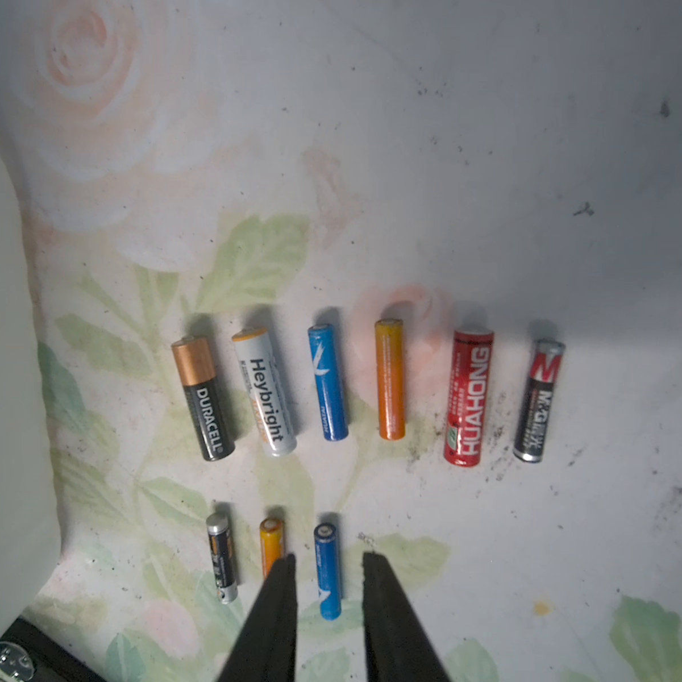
- offset from gripper axis to the red battery at x=472, y=353: 5.2 cm to the right / 2.8 cm up
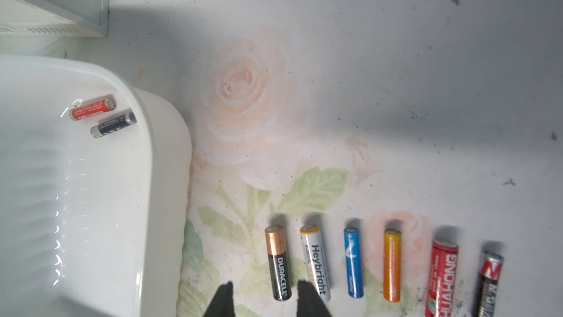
- offset from gripper axis to the red battery at x=103, y=106: 13.3 cm to the left / 2.3 cm up
